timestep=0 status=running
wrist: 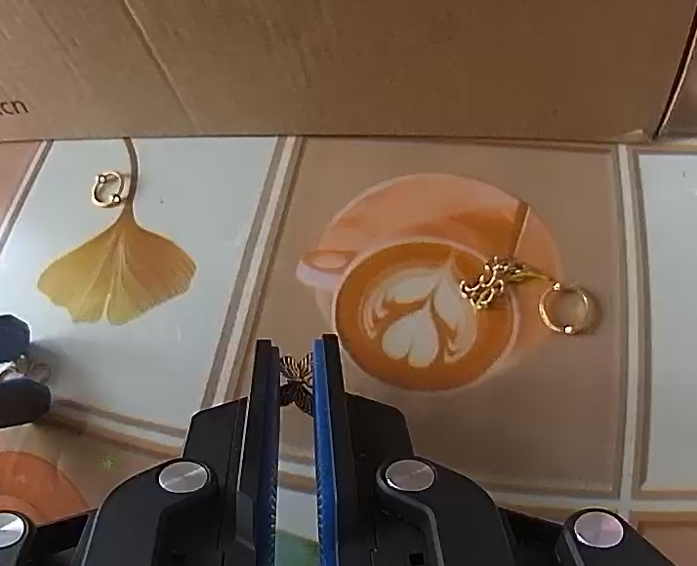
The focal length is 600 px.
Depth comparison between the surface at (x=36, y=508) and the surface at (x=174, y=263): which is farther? surface at (x=174, y=263)
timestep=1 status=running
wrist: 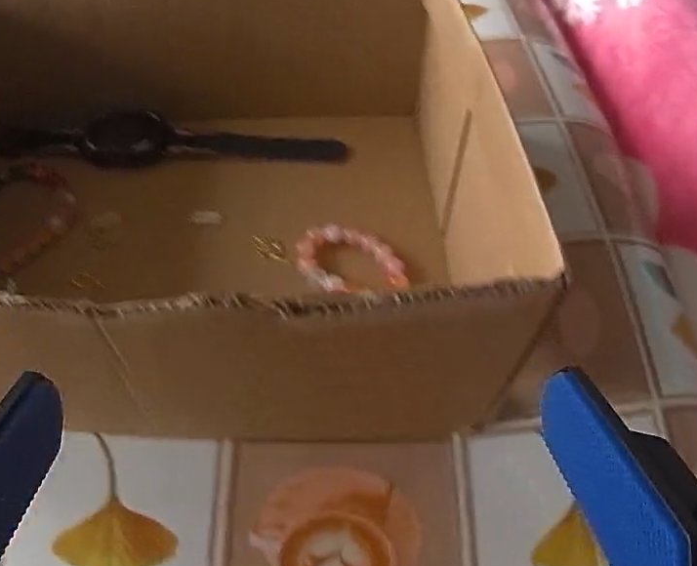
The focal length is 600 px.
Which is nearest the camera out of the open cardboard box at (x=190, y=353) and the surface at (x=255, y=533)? open cardboard box at (x=190, y=353)
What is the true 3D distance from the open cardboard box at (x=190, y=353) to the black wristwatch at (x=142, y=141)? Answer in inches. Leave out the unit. 7.7
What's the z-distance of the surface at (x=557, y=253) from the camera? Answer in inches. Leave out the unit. 6.5
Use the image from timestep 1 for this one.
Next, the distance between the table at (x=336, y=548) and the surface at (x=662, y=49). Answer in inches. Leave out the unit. 16.2
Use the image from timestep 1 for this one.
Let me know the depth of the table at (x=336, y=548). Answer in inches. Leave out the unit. 8.6
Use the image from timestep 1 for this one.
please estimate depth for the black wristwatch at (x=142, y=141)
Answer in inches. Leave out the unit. 12.9
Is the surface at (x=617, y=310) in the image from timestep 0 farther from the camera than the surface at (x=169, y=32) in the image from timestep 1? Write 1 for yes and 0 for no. 0
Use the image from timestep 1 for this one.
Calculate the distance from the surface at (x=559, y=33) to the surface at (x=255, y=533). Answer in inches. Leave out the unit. 17.2
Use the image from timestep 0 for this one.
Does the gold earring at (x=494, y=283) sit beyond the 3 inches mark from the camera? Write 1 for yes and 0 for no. 1
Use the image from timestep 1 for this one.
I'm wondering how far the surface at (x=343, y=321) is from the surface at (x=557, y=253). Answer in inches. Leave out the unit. 2.5
